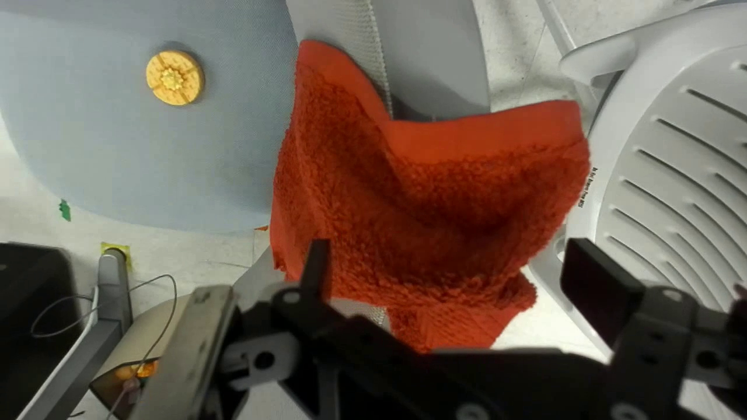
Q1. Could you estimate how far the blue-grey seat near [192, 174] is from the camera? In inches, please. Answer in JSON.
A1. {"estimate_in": 26.5}

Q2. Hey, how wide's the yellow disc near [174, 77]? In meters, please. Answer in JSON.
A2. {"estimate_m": 0.077}

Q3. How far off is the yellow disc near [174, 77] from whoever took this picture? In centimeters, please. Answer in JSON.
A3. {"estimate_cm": 58.7}

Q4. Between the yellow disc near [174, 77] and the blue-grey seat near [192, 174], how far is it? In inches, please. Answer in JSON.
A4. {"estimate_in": 6.0}

